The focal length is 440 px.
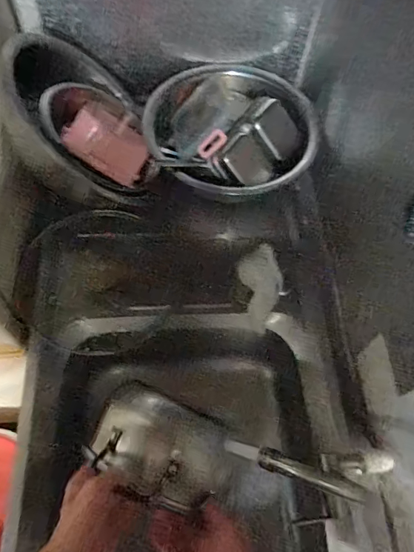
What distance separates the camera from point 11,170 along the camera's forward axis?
2.369 feet

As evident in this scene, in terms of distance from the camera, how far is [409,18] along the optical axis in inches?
21.88

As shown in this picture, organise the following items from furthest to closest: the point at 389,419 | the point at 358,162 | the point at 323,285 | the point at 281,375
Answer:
the point at 281,375
the point at 323,285
the point at 358,162
the point at 389,419

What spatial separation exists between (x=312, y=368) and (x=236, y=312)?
163 millimetres

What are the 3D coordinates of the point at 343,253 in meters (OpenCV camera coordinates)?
(0.230, -0.039, 0.740)

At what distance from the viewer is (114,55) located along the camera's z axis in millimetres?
906

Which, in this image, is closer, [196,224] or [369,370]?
[369,370]

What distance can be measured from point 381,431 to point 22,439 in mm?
530

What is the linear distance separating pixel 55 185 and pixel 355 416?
0.636 m

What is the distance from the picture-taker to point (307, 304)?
789mm

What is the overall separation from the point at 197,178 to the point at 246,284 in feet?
0.756

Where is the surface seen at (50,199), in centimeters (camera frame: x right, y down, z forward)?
(-27.9, -13.6, 77.3)

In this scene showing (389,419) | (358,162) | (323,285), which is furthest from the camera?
(323,285)

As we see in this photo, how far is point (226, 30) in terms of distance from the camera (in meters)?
0.892

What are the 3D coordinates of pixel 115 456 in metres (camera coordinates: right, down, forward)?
(-0.118, 0.234, 0.559)

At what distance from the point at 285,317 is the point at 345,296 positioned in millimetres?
106

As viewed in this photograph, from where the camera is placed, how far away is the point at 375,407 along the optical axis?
64.3 centimetres

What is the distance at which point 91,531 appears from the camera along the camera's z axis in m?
0.450

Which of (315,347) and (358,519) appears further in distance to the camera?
(315,347)

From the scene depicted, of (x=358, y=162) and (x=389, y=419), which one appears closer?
(x=389, y=419)

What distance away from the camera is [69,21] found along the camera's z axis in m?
0.845

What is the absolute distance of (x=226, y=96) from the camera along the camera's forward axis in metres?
0.871

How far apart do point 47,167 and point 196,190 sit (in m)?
0.273
